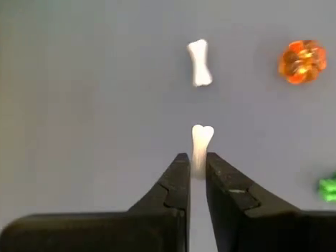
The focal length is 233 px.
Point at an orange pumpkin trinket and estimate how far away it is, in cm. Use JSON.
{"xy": [302, 61], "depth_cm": 12.8}
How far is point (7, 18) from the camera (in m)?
0.13
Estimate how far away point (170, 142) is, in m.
0.15
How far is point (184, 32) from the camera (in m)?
0.13
